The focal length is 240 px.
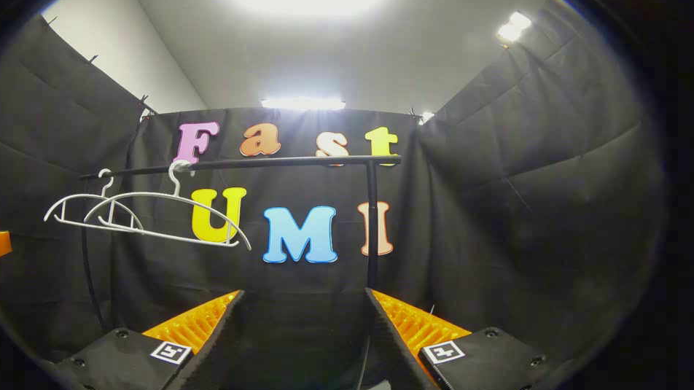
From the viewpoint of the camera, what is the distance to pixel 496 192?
2.467ft

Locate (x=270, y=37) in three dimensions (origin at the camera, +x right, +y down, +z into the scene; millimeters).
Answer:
(-694, -1847, 1790)

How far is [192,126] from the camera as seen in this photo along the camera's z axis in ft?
3.677

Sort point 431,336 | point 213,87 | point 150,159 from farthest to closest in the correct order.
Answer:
point 213,87, point 150,159, point 431,336

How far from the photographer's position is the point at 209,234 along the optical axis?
938 mm

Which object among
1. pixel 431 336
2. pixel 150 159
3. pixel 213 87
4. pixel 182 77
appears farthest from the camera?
pixel 213 87

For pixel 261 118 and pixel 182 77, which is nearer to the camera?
pixel 261 118

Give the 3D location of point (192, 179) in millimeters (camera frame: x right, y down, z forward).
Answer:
(-802, -93, 1025)

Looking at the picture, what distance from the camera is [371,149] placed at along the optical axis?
4.197 ft

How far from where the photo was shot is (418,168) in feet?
4.147

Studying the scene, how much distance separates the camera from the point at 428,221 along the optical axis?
3.782 feet

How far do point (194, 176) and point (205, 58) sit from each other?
206.1 cm

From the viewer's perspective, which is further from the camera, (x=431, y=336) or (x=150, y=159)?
(x=150, y=159)

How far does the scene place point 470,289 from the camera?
0.802 metres

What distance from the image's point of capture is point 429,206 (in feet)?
3.865

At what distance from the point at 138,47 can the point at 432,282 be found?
324.0 centimetres

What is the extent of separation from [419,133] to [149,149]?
5.418 ft

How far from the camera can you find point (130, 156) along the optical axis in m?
0.910

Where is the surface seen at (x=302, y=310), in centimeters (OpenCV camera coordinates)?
(-18.0, 59.9, 93.7)

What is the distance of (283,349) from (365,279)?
1.831 ft

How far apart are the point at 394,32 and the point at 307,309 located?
2.659 meters

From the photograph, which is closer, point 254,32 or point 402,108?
point 254,32

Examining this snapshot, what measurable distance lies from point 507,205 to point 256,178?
3.656ft
